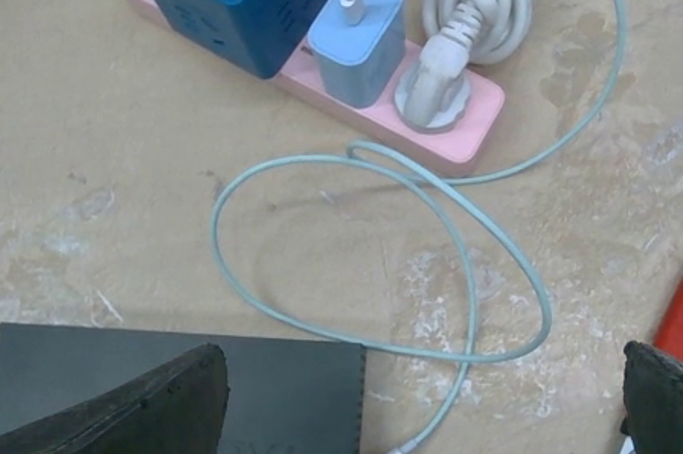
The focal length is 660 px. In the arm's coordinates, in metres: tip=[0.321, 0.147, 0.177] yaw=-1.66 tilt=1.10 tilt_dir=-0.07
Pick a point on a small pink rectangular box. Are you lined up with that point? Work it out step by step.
Small pink rectangular box: pixel (445, 150)
Where the gripper would land if lowered vertically: (441, 406)
Error right in the picture: about 0.004 m
Error up in the picture: about 0.112 m
Picture right, in the arm's axes = (cos(yaw), sin(yaw)) = (cos(-1.66), sin(-1.66)) = (-0.089, -0.996)
Picture up, in the arm's axes = (-sin(yaw), cos(yaw)) = (0.996, -0.089)
Move = error right * picture right + error up * picture up = 0.004 * (-0.089, -0.996) + 0.112 * (0.996, -0.089) = (0.111, -0.014) m
Goal = tip + move = (0.321, 0.147) + (0.111, -0.014) = (0.432, 0.133) m
Distance to move = sqrt(0.111^2 + (-0.014)^2) = 0.112 m
Lined up (within 0.02 m)? 0.112 >= 0.02, so no
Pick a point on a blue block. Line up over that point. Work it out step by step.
Blue block: pixel (355, 49)
Where the gripper would land if lowered vertically: (441, 406)
Error right in the picture: about -0.031 m
Error up in the picture: about 0.136 m
Picture right, in the arm's axes = (cos(yaw), sin(yaw)) = (cos(-1.66), sin(-1.66)) = (-0.089, -0.996)
Picture up, in the arm's axes = (-sin(yaw), cos(yaw)) = (0.996, -0.089)
Move = error right * picture right + error up * picture up = -0.031 * (-0.089, -0.996) + 0.136 * (0.996, -0.089) = (0.138, 0.019) m
Goal = tip + move = (0.321, 0.147) + (0.138, 0.019) = (0.459, 0.166) m
Distance to move = sqrt(0.138^2 + 0.019^2) = 0.139 m
Lined up to begin with (within 0.02 m)? 0.139 >= 0.02, so no
